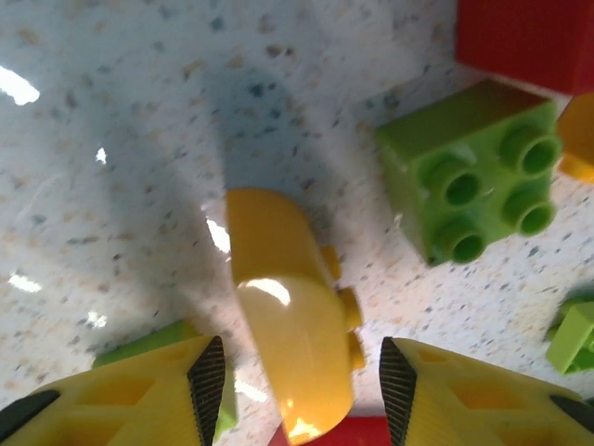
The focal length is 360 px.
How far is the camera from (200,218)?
0.292 ft

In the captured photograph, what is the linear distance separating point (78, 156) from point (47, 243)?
0.025 metres

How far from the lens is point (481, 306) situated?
13.1cm

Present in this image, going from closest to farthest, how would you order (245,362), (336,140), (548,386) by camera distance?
(548,386), (336,140), (245,362)

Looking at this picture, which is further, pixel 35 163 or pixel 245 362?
pixel 245 362

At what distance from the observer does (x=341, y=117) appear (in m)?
0.082

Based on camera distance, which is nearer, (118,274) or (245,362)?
(118,274)

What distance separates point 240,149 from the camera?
0.081m

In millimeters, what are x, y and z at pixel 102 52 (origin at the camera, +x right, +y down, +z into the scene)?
(-36, -31, 66)

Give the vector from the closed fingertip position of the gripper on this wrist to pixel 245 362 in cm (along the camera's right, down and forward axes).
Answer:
(-1.9, 1.3, 3.0)

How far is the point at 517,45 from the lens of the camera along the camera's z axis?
0.061m

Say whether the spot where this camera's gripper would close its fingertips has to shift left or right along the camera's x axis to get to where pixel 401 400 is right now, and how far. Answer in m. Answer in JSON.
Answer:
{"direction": "right", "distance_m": 0.021}

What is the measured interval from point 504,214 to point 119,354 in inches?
4.34

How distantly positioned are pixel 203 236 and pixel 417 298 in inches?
2.93

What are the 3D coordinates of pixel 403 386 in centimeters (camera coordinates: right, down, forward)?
(2.2, 3.4, 7.5)

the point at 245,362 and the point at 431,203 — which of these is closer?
the point at 431,203

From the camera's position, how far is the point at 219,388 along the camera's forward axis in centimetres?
9.0

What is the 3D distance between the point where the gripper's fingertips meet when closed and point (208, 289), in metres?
0.032

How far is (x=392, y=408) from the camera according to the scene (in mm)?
83

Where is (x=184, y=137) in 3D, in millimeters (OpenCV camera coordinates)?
(-24, -18, 77)

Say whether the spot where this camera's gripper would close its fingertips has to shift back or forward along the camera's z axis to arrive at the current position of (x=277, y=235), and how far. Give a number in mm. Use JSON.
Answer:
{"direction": "back", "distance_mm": 21}

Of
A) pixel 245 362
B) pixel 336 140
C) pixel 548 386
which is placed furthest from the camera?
pixel 245 362

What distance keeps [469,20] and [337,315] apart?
0.064 meters

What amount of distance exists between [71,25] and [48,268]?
0.186 ft

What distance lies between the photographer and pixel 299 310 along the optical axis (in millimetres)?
68

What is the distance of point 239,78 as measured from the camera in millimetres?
73
